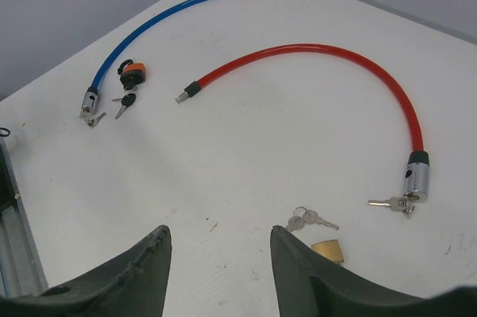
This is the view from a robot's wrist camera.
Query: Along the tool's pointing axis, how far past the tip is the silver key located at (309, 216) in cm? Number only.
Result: 14.4
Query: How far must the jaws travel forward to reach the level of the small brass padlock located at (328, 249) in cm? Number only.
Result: 9.4
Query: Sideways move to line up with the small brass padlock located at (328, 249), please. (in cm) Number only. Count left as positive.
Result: -11.7
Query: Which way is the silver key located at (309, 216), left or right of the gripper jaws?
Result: right
